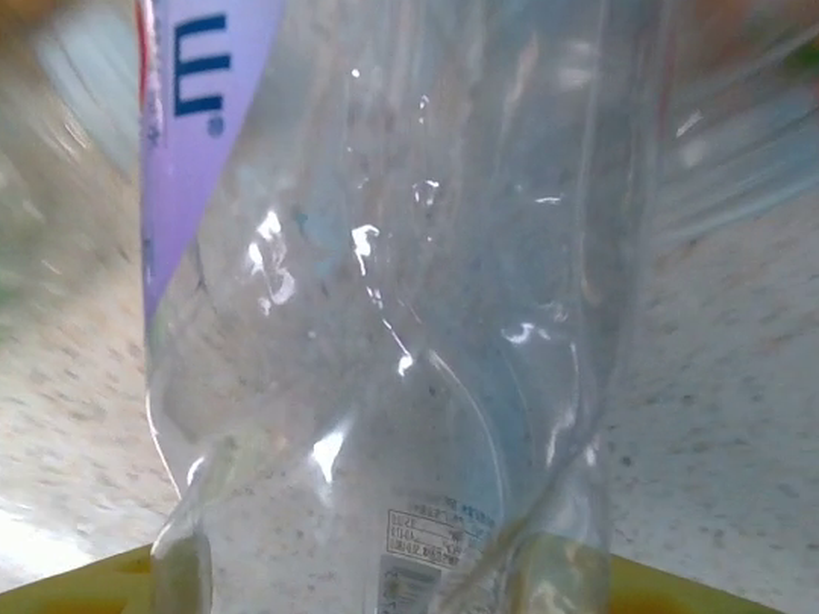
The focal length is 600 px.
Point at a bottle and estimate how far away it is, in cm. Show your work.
Location: (393, 222)
Edges: (147, 335), (624, 335)
Size in the image = 624 - 147 = 477 px
True size ~ 13.1 cm
Distance = focal length * true size / size in the image = 600 * 13.1 / 477 = 16.5 cm
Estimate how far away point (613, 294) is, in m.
0.164
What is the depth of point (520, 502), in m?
0.165
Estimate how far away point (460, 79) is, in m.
0.160
